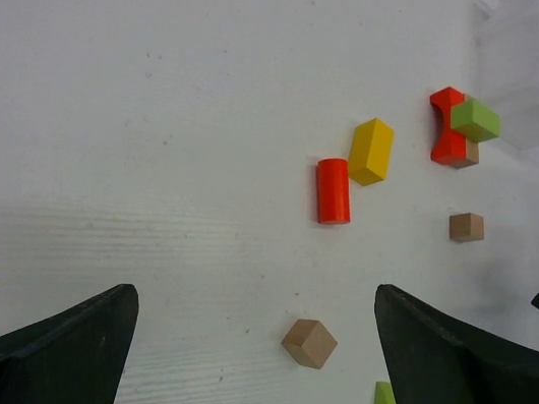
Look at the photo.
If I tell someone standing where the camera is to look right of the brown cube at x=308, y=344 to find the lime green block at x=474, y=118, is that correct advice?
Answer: yes
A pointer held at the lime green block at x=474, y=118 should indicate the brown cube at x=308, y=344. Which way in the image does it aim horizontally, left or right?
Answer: left
